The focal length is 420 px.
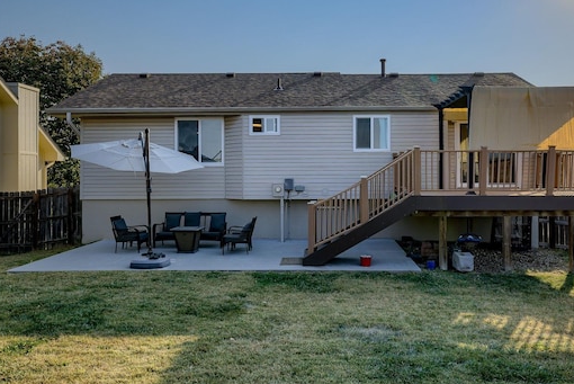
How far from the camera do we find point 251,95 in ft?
41.9

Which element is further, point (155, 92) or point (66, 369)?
point (155, 92)

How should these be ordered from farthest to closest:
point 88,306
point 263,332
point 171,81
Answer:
point 171,81 → point 88,306 → point 263,332

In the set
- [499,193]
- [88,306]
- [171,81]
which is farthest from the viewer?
[171,81]

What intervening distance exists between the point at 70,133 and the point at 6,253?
18768mm

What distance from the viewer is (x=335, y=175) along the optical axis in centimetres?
1195

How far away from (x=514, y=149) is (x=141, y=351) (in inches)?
322

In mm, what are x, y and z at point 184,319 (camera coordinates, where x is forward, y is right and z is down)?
(5814, -1363, 1692)

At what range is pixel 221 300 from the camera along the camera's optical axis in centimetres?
666

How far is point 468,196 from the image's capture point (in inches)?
326

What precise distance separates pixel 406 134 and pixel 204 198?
6.12 metres

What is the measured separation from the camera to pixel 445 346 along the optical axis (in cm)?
468

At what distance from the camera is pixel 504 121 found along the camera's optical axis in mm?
8806

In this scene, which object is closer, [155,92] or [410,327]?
[410,327]

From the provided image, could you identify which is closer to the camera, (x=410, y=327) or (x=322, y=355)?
(x=322, y=355)

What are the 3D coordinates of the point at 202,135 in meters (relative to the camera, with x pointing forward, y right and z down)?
(12.45, -2.45, -1.65)

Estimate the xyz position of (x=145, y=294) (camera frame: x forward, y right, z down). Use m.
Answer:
(7.07, -2.27, 1.65)

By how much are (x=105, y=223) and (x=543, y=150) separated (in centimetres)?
1157

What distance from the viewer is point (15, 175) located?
16.4 m

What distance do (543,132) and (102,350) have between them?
356 inches

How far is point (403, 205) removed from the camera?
8.49m

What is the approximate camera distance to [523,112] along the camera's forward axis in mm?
8810

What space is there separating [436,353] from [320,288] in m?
3.02
